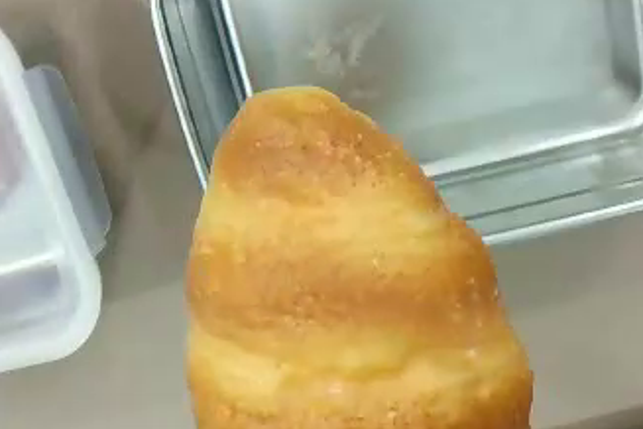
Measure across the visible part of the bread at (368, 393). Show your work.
Real size: about 5.1 cm
Endpoints: (191, 393), (531, 393)
Size in pixels = 531 - 191 = 340 px
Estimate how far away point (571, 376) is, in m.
0.33
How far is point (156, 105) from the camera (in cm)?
26.8
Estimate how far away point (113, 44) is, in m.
0.26
